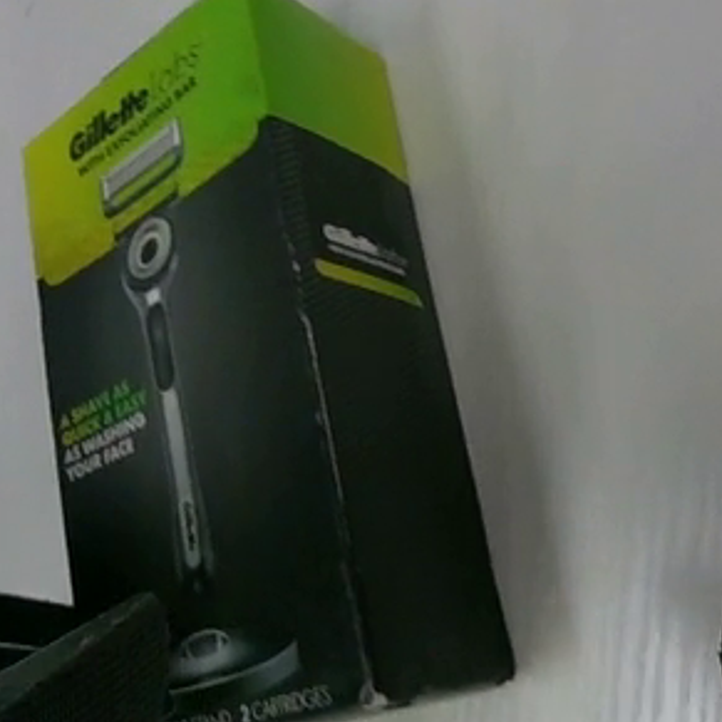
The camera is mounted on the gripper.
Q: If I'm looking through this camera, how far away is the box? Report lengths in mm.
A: 219 millimetres.
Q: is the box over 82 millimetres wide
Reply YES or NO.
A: YES.
